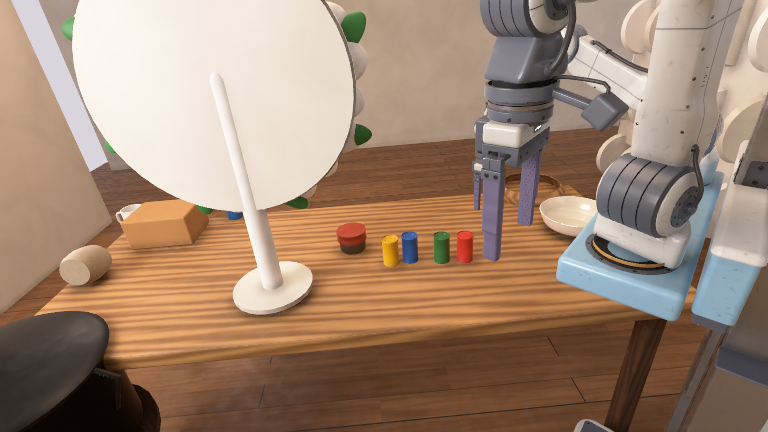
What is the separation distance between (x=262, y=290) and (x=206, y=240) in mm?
539

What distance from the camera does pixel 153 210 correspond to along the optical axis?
1627mm

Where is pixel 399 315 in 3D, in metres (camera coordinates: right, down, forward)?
(0.046, 0.295, 1.141)

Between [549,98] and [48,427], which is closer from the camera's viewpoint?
[549,98]

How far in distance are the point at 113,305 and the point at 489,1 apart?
1.457 m

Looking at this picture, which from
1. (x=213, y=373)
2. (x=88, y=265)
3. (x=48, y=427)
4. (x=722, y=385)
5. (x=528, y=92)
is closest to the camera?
(x=528, y=92)

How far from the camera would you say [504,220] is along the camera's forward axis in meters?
1.593

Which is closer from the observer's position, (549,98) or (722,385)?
(549,98)

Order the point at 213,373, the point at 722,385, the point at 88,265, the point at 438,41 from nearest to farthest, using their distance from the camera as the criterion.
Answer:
1. the point at 722,385
2. the point at 88,265
3. the point at 213,373
4. the point at 438,41

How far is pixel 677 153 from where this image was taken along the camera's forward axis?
51.7cm

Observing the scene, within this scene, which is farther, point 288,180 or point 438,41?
point 438,41

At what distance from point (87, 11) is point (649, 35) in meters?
2.412

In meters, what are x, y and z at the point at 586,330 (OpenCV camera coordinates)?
(1.081, 0.611, 2.054)

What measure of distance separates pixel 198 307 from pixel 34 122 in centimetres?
285.4

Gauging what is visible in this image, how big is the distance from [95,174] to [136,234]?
4.435 meters

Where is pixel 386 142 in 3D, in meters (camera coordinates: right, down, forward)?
(0.033, -0.979, 5.126)

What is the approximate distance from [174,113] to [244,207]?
11.85 inches

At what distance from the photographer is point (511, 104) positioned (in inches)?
14.27

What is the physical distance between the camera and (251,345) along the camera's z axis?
42.85 inches

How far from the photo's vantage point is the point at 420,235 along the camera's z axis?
5.042 feet

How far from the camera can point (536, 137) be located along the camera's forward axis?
392mm

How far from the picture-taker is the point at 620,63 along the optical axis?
0.828 m

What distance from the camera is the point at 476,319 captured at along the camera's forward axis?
43.43 inches
